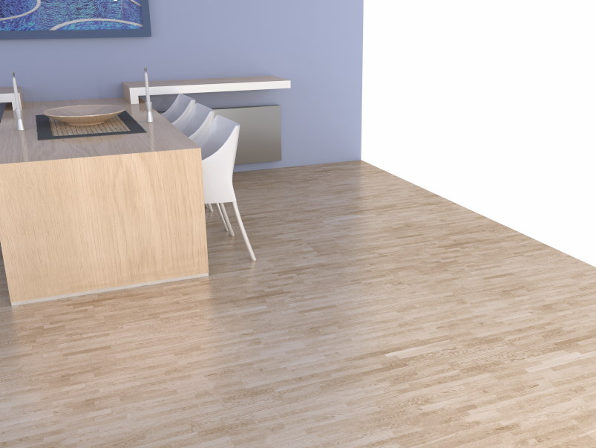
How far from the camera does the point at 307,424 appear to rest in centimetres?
233

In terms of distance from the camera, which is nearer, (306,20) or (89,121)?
(89,121)

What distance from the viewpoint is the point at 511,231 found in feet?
14.1

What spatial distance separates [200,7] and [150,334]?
3389 mm

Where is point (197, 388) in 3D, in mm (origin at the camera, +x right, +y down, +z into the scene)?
(-393, 640, 2577)

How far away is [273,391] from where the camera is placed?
8.33ft

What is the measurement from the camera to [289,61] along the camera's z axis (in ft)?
19.3

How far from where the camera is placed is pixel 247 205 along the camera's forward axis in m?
4.98

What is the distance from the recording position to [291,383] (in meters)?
2.59

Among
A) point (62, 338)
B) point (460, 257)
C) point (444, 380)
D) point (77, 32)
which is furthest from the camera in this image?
point (77, 32)

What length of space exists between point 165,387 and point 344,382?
2.31ft

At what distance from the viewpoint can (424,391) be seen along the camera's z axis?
2.51m

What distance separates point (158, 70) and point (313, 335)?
3.35 metres

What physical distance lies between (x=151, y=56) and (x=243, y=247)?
2235 millimetres

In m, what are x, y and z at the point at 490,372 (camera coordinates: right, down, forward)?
(0.78, 0.60, 2.64)

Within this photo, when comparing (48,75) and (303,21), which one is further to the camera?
(303,21)

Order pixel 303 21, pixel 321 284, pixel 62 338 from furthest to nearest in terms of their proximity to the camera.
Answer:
pixel 303 21, pixel 321 284, pixel 62 338

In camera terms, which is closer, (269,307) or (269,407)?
(269,407)

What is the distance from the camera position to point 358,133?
20.8ft

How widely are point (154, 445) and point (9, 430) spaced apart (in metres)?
0.54

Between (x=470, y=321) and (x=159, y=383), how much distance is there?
1.44 m

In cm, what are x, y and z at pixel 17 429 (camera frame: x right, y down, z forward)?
(-99, 72, 235)

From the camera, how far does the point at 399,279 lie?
3.57 m
